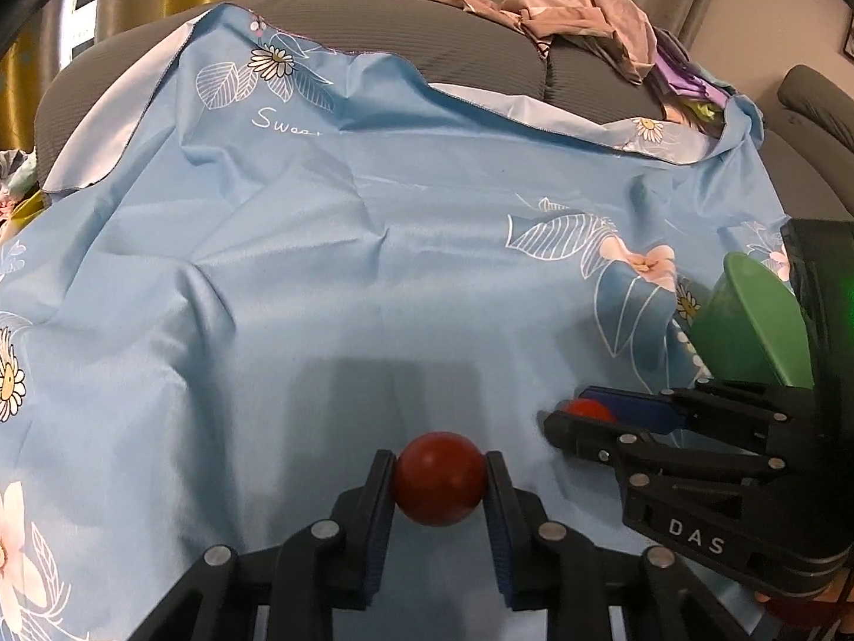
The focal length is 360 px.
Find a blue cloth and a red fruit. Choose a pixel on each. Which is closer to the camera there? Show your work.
Blue cloth: pixel (316, 266), depth ≈ 18.2 cm
Red fruit: pixel (440, 481), depth ≈ 10.0 cm
Comparison: 10.0 < 18.2
Closer: red fruit
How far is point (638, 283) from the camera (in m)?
0.218
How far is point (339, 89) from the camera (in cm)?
29.7
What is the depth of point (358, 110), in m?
0.334
